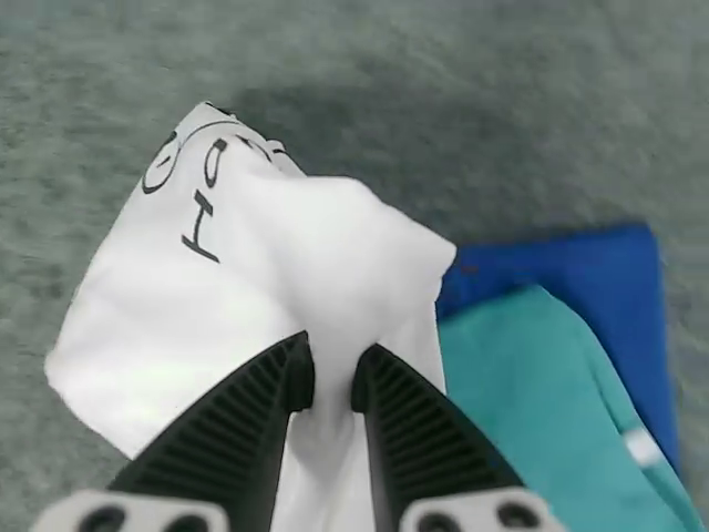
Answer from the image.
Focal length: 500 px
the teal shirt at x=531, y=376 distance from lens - 21 centimeters.
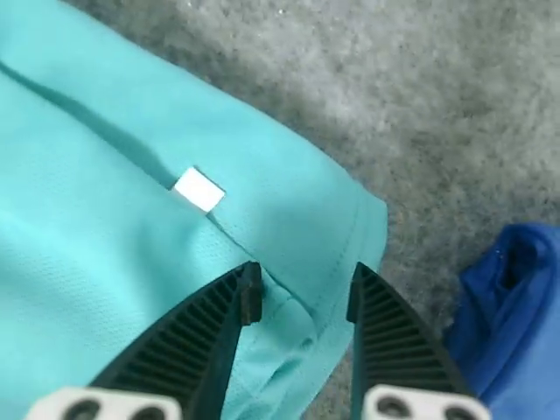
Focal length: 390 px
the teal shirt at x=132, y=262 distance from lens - 12 centimeters.
